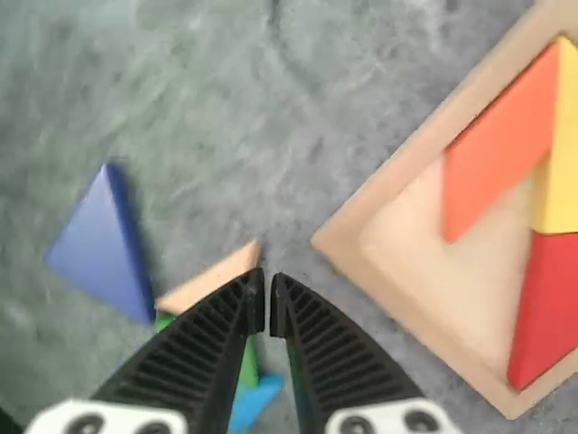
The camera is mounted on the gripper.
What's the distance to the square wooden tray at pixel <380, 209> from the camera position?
15.1 cm
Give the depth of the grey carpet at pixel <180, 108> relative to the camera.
14.8 cm
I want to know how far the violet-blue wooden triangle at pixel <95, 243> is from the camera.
15.1 cm
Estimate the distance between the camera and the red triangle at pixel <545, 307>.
16.1 cm
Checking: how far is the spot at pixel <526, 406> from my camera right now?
17.3 cm
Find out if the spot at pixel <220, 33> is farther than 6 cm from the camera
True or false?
True
